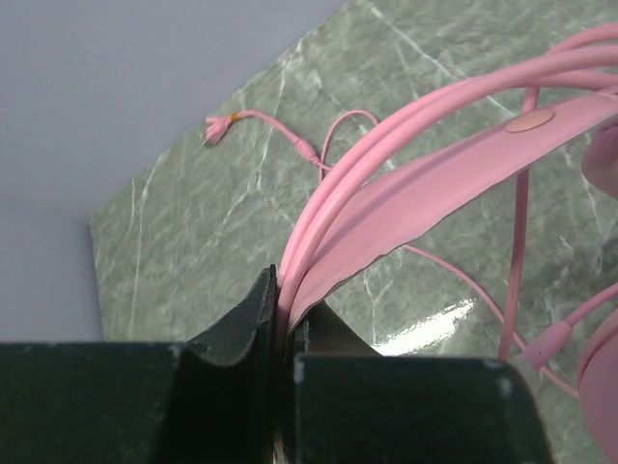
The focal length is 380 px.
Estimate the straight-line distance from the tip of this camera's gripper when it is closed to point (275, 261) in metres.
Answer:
0.280

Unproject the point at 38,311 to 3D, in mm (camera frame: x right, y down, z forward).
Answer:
(-365, 105, 506)

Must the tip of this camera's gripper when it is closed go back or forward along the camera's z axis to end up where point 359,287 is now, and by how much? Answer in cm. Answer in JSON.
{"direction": "forward", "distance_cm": 22.2}

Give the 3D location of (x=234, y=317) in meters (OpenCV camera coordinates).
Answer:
(-0.019, 0.021, 0.096)

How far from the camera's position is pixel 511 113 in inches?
13.30

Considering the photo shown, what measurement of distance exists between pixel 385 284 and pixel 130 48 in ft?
1.265

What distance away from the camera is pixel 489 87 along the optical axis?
9.7cm

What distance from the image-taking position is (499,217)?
1.061 feet

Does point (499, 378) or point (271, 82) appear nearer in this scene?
point (499, 378)

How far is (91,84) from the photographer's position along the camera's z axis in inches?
17.65

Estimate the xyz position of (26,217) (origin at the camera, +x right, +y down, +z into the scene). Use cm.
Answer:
(-42.5, -2.6, 56.5)

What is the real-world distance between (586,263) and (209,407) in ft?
1.081

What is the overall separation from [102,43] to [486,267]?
1.500ft

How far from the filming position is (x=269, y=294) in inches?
4.48

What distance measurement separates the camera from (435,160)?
10.1cm

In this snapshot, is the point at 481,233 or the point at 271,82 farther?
the point at 271,82

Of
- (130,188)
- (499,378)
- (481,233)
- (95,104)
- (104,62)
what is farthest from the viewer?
(130,188)

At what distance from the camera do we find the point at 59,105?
1.501 ft

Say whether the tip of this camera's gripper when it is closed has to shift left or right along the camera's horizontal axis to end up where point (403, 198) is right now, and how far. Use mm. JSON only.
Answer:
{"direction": "right", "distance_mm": 30}

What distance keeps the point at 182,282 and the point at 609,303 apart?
442 millimetres

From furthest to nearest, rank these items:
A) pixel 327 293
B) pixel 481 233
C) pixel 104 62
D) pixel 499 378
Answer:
pixel 104 62
pixel 481 233
pixel 327 293
pixel 499 378

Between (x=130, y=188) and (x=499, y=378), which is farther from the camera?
(x=130, y=188)

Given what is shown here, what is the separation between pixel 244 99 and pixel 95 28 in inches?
7.30

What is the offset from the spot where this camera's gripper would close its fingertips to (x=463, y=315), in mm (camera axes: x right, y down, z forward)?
(139, 51, 171)

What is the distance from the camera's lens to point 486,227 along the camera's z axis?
0.327 m

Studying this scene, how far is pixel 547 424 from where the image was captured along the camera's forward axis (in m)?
0.274
